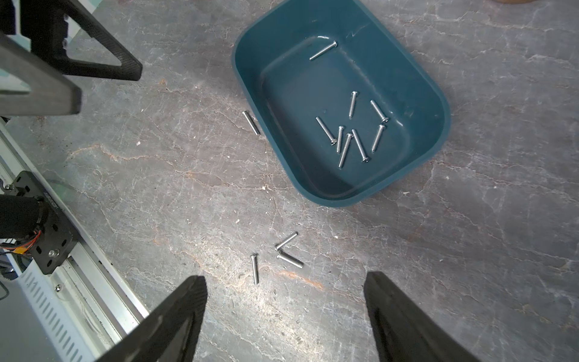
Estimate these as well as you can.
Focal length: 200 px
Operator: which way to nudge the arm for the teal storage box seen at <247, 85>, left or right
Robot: left
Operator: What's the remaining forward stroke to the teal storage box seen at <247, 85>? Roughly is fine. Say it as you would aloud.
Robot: twenty-two centimetres
